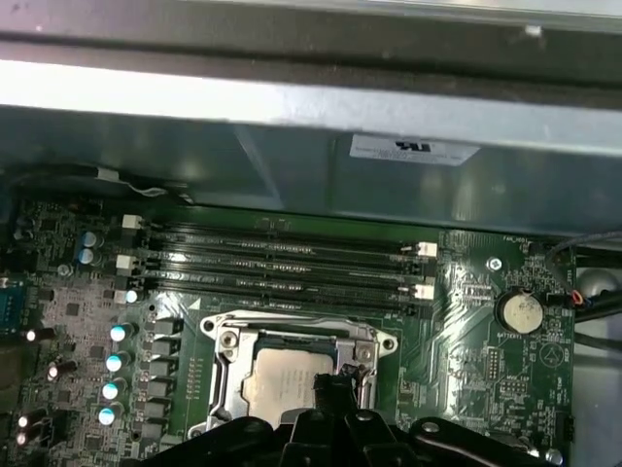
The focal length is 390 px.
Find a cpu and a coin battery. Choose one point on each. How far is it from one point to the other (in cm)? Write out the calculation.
Cpu: at (276, 379), depth ≈ 19.4 cm
Coin battery: at (520, 312), depth ≈ 19.6 cm
Offset across the image ≈ 12.9 cm
Depth offset = 19.6 - 19.4 = 0.2 cm
Straight-line distance = √(offset across the image² + depth offset²) = √(12.9² + 0.2²) = 12.9 cm
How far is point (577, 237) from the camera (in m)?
0.175
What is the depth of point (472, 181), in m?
0.119
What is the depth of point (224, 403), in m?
0.196
